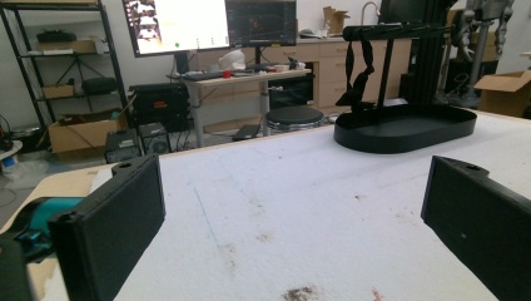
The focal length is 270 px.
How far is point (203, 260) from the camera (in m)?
0.238
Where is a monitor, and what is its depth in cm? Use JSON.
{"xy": [174, 26], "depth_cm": 158.1}
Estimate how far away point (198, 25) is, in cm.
165.5
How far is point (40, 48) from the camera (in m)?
2.316
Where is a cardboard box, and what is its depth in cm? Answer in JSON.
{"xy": [506, 88], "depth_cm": 186.5}
